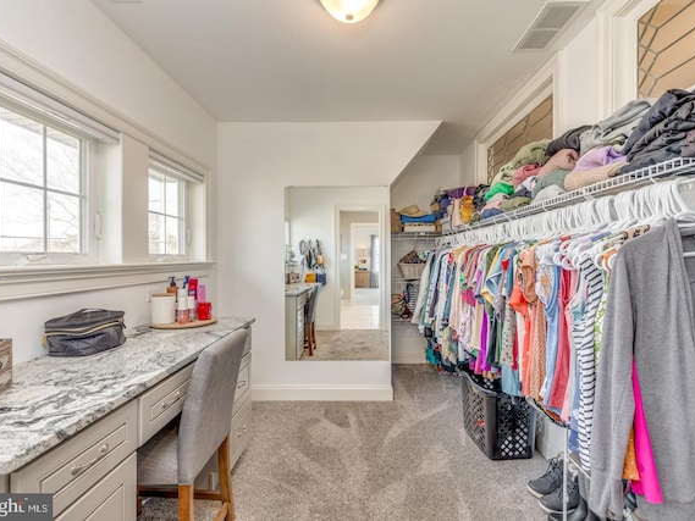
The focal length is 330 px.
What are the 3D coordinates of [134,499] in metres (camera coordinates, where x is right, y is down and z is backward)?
(-0.68, 0.77, -1.10)

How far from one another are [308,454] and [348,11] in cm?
247

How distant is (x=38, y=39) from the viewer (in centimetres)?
140

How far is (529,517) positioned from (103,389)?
194cm

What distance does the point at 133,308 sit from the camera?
1984mm

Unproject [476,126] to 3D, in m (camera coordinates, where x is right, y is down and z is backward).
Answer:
(1.19, -1.23, -3.03)

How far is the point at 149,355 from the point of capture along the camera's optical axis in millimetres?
1461

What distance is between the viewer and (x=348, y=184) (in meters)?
3.01

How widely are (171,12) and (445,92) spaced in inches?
68.9

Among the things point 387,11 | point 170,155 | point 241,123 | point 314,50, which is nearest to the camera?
point 387,11

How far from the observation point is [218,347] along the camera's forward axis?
137 centimetres

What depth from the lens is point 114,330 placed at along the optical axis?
157 cm

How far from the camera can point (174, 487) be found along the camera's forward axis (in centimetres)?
163

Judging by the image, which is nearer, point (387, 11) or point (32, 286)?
point (32, 286)

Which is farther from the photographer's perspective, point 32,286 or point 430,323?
point 430,323

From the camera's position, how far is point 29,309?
1.39 metres

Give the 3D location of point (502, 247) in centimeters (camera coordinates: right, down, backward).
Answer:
(83, -7, -175)

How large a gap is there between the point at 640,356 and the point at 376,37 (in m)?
1.88

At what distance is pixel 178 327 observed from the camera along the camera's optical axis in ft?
6.51

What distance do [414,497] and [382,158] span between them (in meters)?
2.50

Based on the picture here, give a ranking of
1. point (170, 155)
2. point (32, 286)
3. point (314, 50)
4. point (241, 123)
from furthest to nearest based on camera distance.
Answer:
point (241, 123) > point (170, 155) > point (314, 50) > point (32, 286)

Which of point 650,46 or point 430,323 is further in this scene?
point 430,323

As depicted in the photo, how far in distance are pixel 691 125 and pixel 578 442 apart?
99 centimetres
